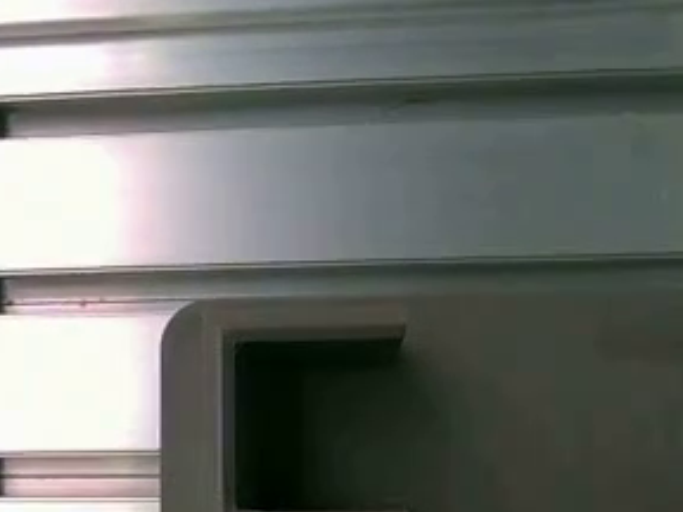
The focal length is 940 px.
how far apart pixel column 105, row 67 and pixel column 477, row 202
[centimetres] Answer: 9
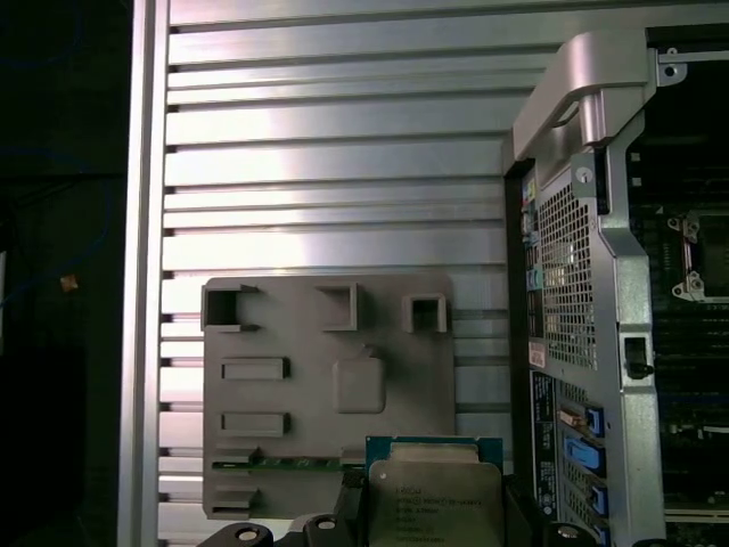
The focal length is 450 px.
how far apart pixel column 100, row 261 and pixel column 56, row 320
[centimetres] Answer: 21
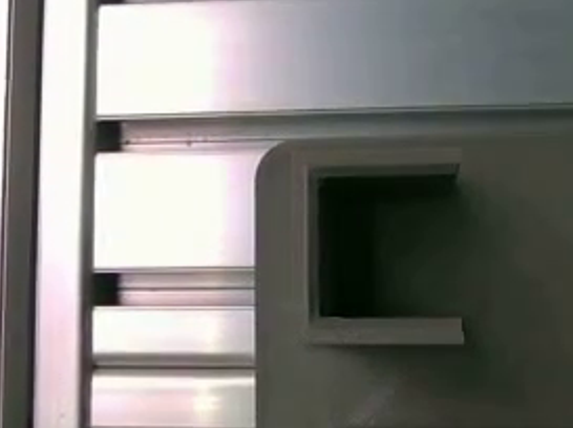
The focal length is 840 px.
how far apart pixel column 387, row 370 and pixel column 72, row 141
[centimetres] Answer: 10
